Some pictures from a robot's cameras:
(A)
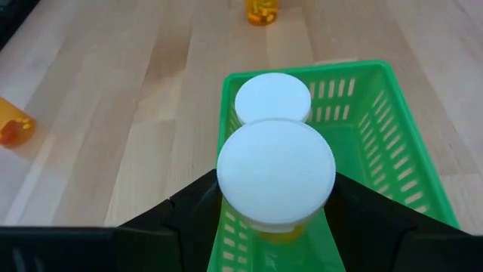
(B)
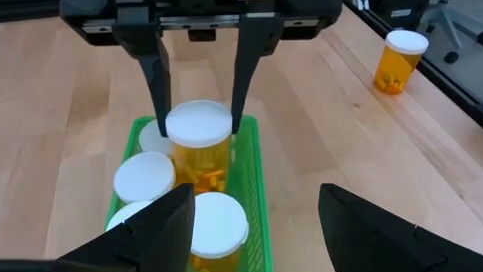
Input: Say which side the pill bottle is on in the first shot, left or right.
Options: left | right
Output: left
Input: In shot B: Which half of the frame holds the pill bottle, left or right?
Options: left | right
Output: right
